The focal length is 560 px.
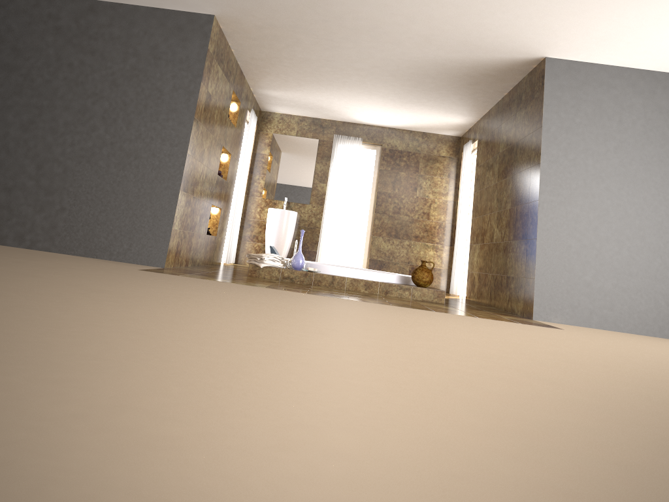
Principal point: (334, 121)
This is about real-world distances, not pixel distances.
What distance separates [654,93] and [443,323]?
11.7 feet

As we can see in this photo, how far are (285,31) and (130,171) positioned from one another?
2.08 meters

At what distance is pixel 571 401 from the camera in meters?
1.59

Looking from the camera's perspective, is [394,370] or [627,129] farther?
[627,129]

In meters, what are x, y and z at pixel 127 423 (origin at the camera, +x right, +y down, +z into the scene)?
(-0.33, 0.48, 0.90)

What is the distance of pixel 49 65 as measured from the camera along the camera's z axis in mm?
5578

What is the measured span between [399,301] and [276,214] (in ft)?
12.8

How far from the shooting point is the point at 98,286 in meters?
2.84

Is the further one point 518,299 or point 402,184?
point 402,184

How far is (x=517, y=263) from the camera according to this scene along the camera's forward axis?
18.5ft

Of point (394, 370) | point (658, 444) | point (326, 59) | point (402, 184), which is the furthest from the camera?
point (402, 184)

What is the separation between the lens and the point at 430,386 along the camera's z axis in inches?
59.6

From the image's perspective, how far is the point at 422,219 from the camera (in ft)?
29.6

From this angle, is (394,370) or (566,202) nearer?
(394,370)

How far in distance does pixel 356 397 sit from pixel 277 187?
26.0 ft

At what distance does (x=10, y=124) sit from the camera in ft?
17.8

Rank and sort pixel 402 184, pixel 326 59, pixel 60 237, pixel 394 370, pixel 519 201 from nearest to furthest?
pixel 394 370, pixel 60 237, pixel 519 201, pixel 326 59, pixel 402 184

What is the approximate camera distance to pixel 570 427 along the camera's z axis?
4.20 feet

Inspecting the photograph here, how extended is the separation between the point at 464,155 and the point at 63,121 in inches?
222

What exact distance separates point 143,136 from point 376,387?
14.7ft

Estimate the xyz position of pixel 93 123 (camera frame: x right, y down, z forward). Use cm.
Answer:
(-232, 2, 544)

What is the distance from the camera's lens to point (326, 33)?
577cm

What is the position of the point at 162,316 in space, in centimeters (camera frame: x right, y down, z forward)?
(-65, 73, 212)
